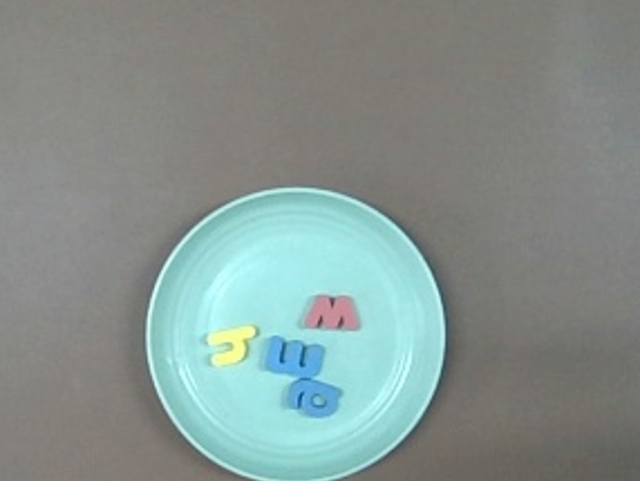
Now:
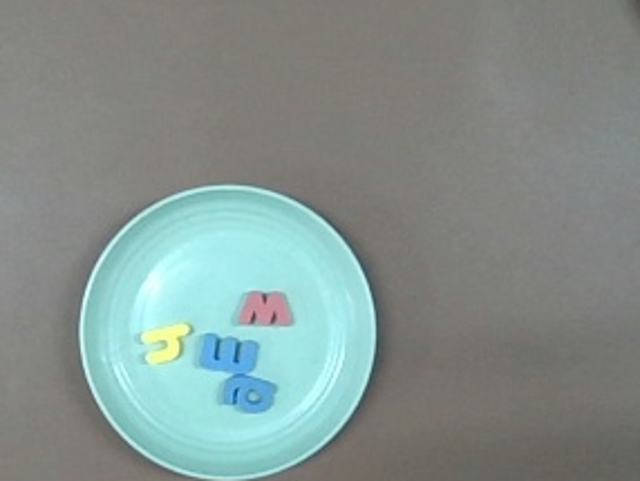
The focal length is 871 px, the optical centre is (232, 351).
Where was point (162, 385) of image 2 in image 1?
[226, 388]
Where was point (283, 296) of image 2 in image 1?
[350, 300]
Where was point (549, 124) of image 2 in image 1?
[628, 129]
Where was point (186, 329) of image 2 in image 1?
[252, 332]
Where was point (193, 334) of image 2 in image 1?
[259, 336]
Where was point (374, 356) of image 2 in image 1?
[443, 363]
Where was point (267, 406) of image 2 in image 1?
[332, 410]
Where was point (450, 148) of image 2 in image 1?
[525, 153]
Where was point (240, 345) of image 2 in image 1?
[306, 349]
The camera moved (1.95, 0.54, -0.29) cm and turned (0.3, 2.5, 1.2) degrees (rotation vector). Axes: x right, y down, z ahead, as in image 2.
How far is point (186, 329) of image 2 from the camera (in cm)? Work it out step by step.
Same point in image 1: (252, 332)
Lens distortion: small
With the camera's turn undone = (252, 332) rotated by (-0.3, -2.5, -1.2) degrees = (214, 337)
Disparity in x = 214 - 186 = 28 px
Pixels from centre = 214 - 232 = -18 px
Depth = (focal length * move right - pixels from centre * move ahead) / disparity = (871 * 1.95 - (-18) * (-0.29)) / 28 = (1698.45 - 5.22) / 28 = 1693.23 / 28 = 60.5 cm
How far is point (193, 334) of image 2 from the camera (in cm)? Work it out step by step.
Same point in image 1: (259, 336)
Lens distortion: small
With the camera's turn undone = (259, 336) rotated by (-0.3, -2.5, -1.2) degrees = (221, 340)
Disparity in x = 221 - 193 = 28 px
Pixels from centre = 221 - 232 = -11 px
Depth = (focal length * move right - pixels from centre * move ahead) / disparity = (871 * 1.95 - (-11) * (-0.29)) / 28 = (1698.45 - 3.19) / 28 = 1695.26 / 28 = 60.5 cm
